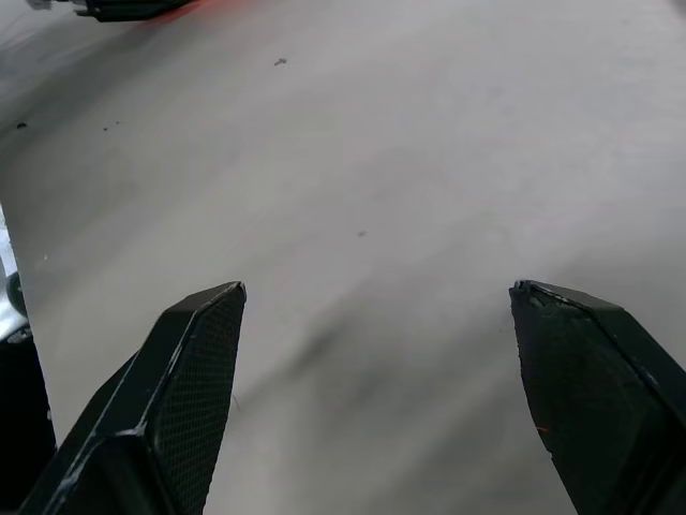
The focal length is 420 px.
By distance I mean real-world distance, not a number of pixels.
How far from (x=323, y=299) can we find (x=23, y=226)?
0.610 feet

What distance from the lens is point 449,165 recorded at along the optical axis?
0.530 feet

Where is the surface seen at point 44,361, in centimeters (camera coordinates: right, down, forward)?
(-11.4, 4.1, 16.3)

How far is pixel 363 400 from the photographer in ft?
0.39

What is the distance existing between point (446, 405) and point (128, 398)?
3.15 inches

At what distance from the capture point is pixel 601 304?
0.07 meters

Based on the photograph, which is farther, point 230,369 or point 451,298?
point 451,298

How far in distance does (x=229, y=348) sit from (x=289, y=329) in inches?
2.02

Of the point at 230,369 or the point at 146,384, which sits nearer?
the point at 146,384

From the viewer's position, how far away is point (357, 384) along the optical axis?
0.12 meters

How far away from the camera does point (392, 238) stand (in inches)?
5.90

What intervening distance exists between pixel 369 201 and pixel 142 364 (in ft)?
0.37

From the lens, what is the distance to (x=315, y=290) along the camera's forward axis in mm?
146

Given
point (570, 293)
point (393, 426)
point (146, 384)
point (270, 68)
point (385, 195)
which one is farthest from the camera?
point (270, 68)

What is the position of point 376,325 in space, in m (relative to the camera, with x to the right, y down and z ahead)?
(0.012, 0.022, 0.133)

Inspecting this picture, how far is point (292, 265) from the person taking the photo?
0.507 ft

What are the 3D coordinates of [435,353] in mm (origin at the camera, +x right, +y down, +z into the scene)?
(28, 28, 122)

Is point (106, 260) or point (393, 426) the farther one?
point (106, 260)

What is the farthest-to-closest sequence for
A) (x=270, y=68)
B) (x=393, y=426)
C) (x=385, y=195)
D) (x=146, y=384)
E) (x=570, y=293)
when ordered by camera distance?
1. (x=270, y=68)
2. (x=385, y=195)
3. (x=393, y=426)
4. (x=570, y=293)
5. (x=146, y=384)

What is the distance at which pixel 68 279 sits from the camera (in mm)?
188

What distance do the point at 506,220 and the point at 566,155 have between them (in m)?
0.04

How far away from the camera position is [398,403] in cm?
11.6
